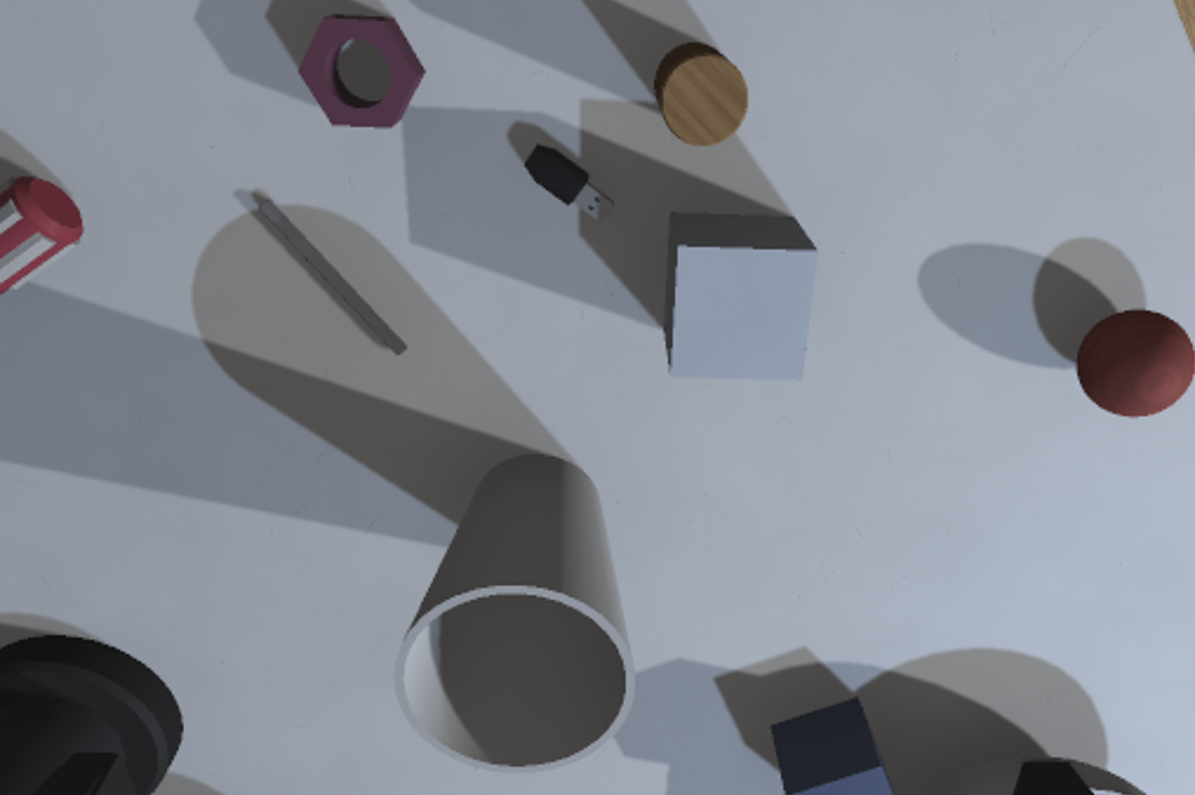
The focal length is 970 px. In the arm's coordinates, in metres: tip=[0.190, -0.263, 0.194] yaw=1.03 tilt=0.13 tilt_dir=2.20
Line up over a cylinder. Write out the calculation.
Cylinder: pixel (699, 95)
Going straight down, the gripper lands at: (596, 228)
Error right in the image ≈ 0.033 m
Error up in the image ≈ 0.050 m
Image right, in the arm's axes = (cos(yaw), sin(yaw)) = (cos(1.03), sin(1.03)) = (0.515, 0.857)
Image up, in the arm's axes = (-sin(yaw), cos(yaw)) = (-0.857, 0.515)
Move = error right · image right + error up · image up = 0.033 · (0.515, 0.857) + 0.050 · (-0.857, 0.515) = (-0.026, 0.054) m
Target = tip + move = (0.190, -0.263) + (-0.026, 0.054) = (0.164, -0.209) m
Distance to move = √((-0.026)² + 0.054²) = 0.060 m
Already lined up (within 0.02 m)? 0.060 ≥ 0.02, so no
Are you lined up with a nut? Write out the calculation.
Nut: pixel (332, 85)
Going straight down, the gripper lands at: (596, 228)
Error right in the image ≈ -0.083 m
Error up in the image ≈ 0.051 m
Image right, in the arm's axes = (cos(yaw), sin(yaw)) = (cos(1.03), sin(1.03)) = (0.515, 0.857)
Image up, in the arm's axes = (-sin(yaw), cos(yaw)) = (-0.857, 0.515)
Move = error right · image right + error up · image up = -0.083 · (0.515, 0.857) + 0.051 · (-0.857, 0.515) = (-0.086, -0.045) m
Target = tip + move = (0.190, -0.263) + (-0.086, -0.045) = (0.104, -0.308) m
Distance to move = √((-0.086)² + (-0.045)²) = 0.097 m
Lined up (within 0.02 m)? 0.097 ≥ 0.02, so no
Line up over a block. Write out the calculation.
Block: pixel (737, 297)
Going straight down, the gripper lands at: (596, 228)
Error right in the image ≈ 0.047 m
Error up in the image ≈ -0.012 m
Image right, in the arm's axes = (cos(yaw), sin(yaw)) = (cos(1.03), sin(1.03)) = (0.515, 0.857)
Image up, in the arm's axes = (-sin(yaw), cos(yaw)) = (-0.857, 0.515)
Move = error right · image right + error up · image up = 0.047 · (0.515, 0.857) + (-0.012) · (-0.857, 0.515) = (0.034, 0.034) m
Target = tip + move = (0.190, -0.263) + (0.034, 0.034) = (0.224, -0.229) m
Distance to move = √(0.034² + 0.034²) = 0.048 m
Already lined up (within 0.02 m)? 0.048 ≥ 0.02, so no
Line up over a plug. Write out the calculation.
Plug: pixel (565, 182)
Going straight down, the gripper lands at: (596, 228)
Error right in the image ≈ -0.010 m
Error up in the image ≈ 0.019 m
Image right, in the arm's axes = (cos(yaw), sin(yaw)) = (cos(1.03), sin(1.03)) = (0.515, 0.857)
Image up, in the arm's axes = (-sin(yaw), cos(yaw)) = (-0.857, 0.515)
Move = error right · image right + error up · image up = -0.010 · (0.515, 0.857) + 0.019 · (-0.857, 0.515) = (-0.021, 0.001) m
Target = tip + move = (0.190, -0.263) + (-0.021, 0.001) = (0.169, -0.262) m
Distance to move = √((-0.021)² + 0.001²) = 0.021 m
Already lined up (within 0.02 m)? 0.021 ≥ 0.02, so no
